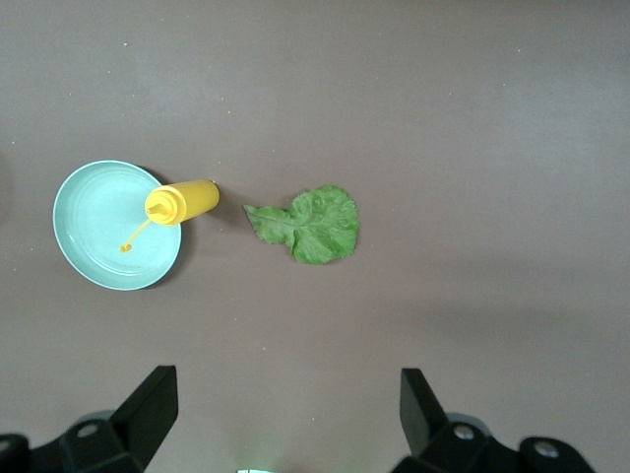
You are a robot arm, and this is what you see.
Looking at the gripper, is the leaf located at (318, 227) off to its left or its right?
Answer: right
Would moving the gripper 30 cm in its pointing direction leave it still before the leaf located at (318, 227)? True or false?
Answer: true
